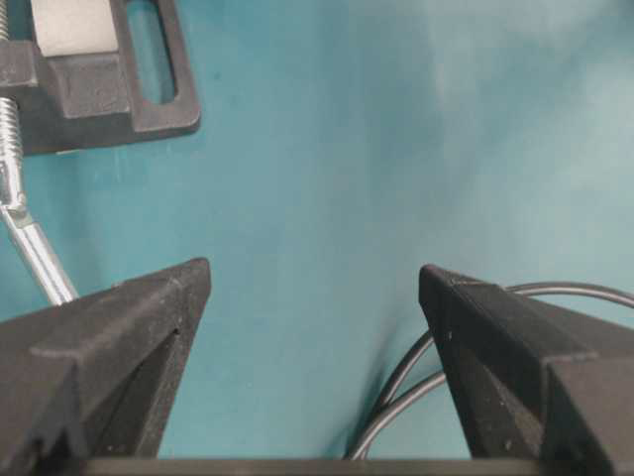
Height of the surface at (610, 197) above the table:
0.0 in
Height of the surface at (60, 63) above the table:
1.0 in
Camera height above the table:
10.9 in
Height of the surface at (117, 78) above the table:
1.0 in
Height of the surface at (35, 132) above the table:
0.7 in
